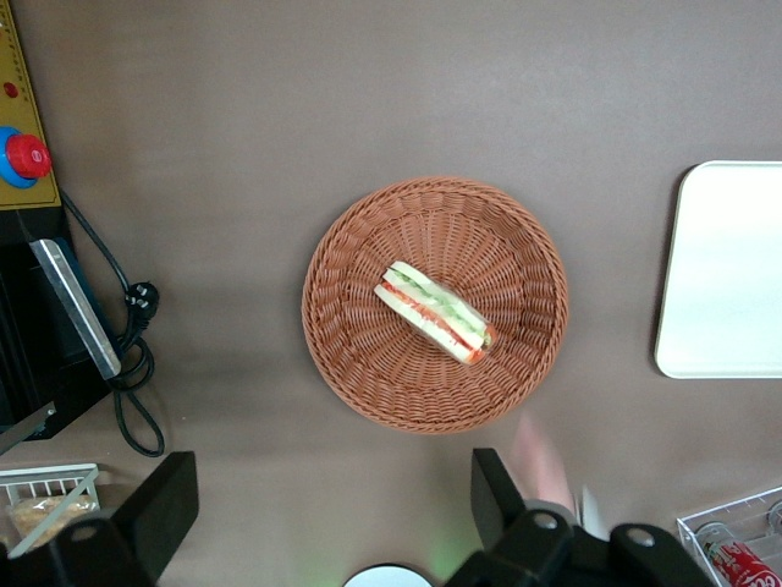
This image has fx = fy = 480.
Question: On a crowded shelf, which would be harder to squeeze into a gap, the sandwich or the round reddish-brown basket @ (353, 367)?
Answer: the round reddish-brown basket

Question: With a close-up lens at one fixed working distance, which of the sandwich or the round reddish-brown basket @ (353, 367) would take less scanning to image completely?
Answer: the sandwich

